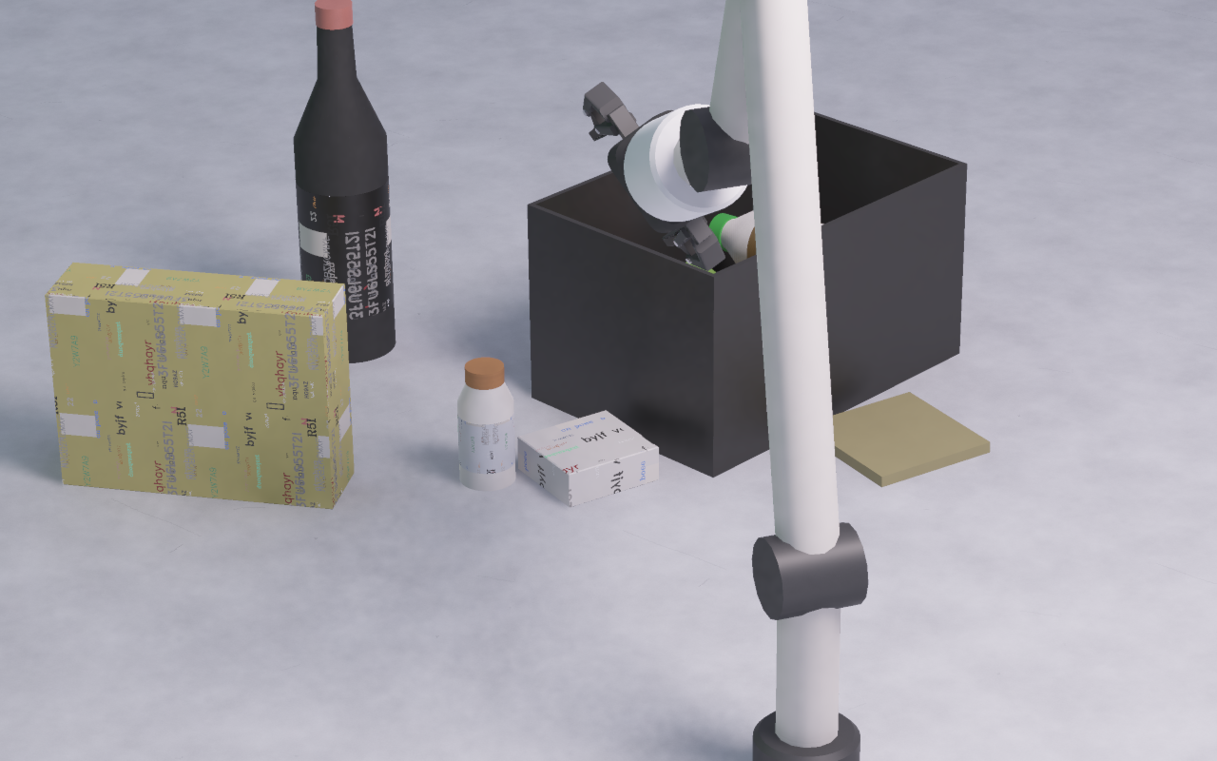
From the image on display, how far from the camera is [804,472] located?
2.077 m

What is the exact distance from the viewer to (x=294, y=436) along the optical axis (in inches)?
98.30

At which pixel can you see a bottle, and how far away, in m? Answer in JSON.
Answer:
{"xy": [345, 189], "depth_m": 2.675}

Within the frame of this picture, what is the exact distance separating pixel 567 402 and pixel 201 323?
0.332 m

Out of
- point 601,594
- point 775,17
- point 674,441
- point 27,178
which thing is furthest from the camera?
point 27,178

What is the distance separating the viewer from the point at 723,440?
2553 mm

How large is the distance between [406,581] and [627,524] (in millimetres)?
182

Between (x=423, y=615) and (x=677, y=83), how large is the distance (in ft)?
3.467

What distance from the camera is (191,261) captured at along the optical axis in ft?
9.618

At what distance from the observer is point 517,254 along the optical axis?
293.7 cm

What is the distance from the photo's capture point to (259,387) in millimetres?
2484

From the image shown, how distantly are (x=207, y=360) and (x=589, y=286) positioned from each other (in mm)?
309

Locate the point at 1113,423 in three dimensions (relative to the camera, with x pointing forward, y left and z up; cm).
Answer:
(263.2, -40.1, -3.4)

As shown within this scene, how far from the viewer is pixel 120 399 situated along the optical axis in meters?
2.514

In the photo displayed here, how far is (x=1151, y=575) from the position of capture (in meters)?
2.416

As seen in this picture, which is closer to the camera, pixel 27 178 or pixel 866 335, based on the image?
pixel 866 335

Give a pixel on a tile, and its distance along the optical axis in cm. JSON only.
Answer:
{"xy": [902, 439], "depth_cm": 259.1}

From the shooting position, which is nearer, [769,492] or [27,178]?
[769,492]

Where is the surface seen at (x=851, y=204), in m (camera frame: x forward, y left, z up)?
(2.775, -0.203, 0.147)
